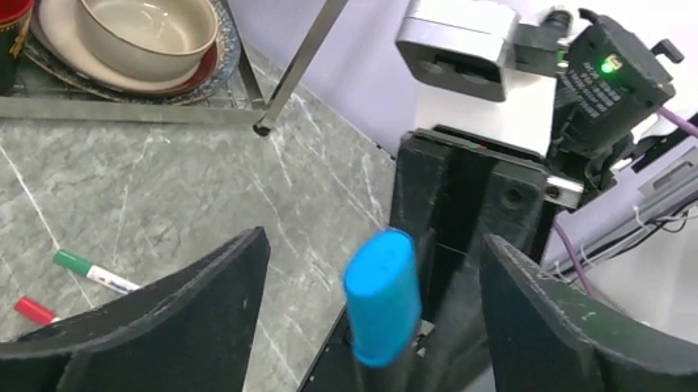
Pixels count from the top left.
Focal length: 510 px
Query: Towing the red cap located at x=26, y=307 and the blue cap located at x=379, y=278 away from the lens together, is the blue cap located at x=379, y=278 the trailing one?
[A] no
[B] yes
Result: [B] yes
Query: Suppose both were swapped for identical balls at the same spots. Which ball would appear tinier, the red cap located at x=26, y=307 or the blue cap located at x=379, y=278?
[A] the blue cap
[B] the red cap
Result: [B] the red cap
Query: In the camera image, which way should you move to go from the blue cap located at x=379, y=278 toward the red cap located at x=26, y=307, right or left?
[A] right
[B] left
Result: [B] left
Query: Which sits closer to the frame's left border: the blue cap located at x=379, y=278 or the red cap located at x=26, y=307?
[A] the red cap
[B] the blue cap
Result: [A] the red cap
